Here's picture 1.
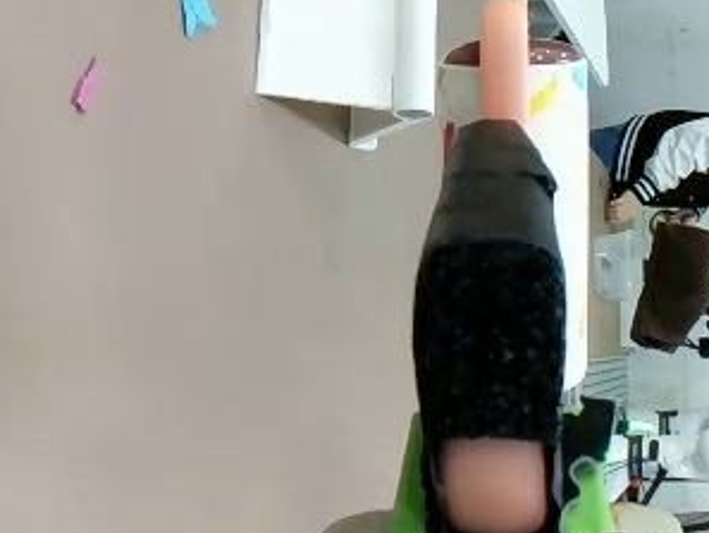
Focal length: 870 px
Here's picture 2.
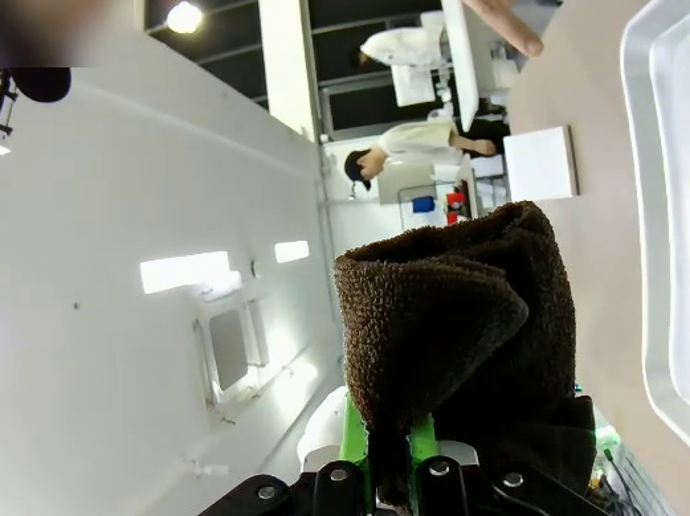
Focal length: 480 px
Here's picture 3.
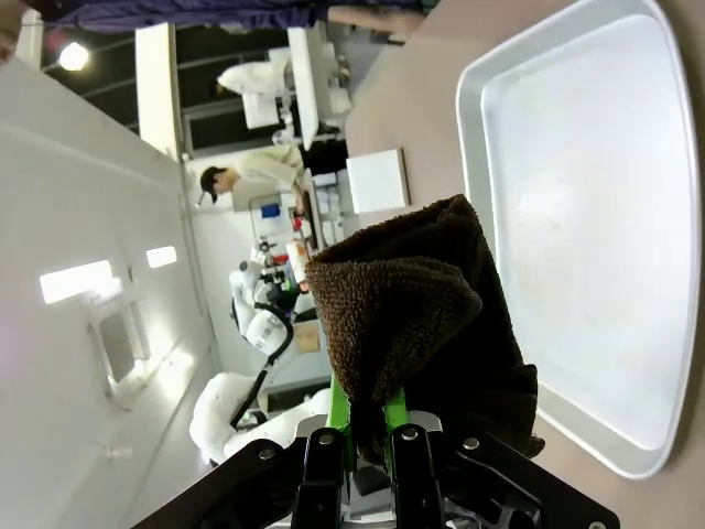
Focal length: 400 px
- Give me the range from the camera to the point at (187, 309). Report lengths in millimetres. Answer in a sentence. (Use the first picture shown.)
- Relative to the camera, the point at (187, 309) sits at a depth of 445 millimeters.
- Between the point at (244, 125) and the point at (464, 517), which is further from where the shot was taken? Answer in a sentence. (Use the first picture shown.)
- Of the point at (464, 517) and the point at (244, 125), the one sitting further away is the point at (244, 125).
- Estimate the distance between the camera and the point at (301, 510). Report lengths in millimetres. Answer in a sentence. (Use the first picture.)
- From where the picture was taken, the point at (301, 510) is about 546 millimeters away.
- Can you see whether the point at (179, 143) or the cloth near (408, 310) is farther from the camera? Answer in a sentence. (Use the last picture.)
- Between the point at (179, 143) and the cloth near (408, 310), the object deeper in the scene is the point at (179, 143).
